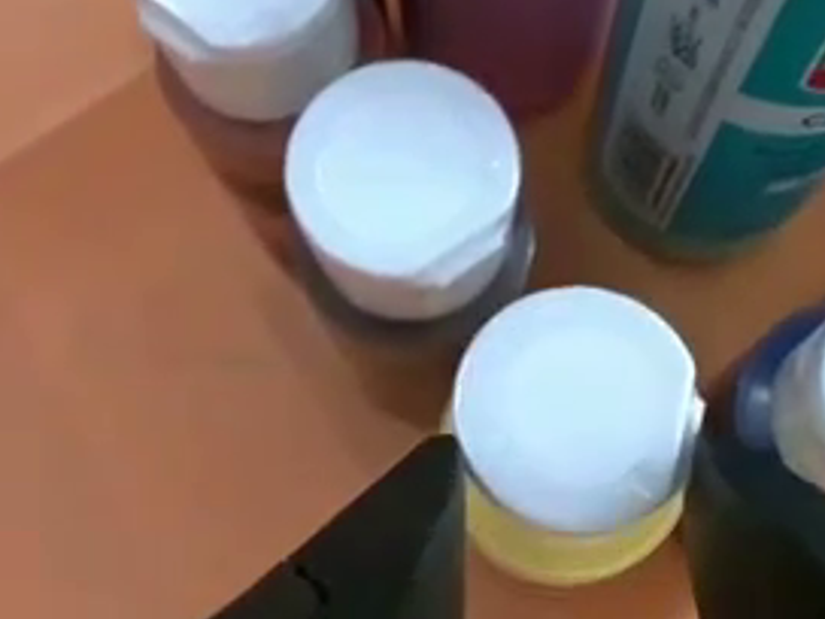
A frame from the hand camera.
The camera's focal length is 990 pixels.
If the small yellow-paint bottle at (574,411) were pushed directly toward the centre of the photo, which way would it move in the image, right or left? Left.
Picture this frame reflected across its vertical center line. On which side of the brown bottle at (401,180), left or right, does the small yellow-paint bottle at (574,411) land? Left.
